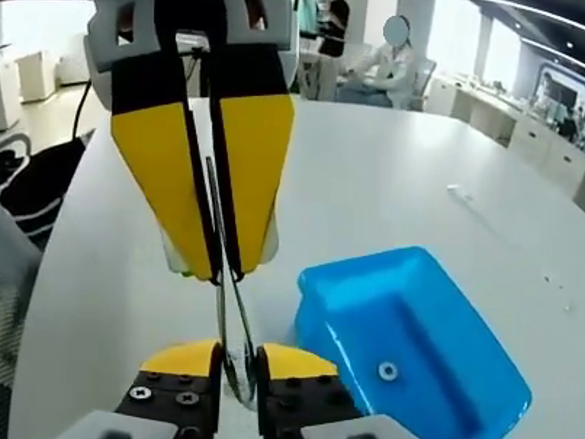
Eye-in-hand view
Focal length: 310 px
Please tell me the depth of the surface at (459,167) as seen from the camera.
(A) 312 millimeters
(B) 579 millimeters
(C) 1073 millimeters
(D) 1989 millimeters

(B)

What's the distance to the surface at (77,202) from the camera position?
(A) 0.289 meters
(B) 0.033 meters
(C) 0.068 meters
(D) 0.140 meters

(A)

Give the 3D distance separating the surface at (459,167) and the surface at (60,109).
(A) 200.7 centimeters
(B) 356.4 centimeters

(B)

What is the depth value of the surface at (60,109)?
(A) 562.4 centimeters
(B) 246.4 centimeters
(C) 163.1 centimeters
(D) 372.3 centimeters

(B)

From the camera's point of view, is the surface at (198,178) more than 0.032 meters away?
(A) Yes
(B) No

(A)

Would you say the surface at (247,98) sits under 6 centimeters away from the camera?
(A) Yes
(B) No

(B)

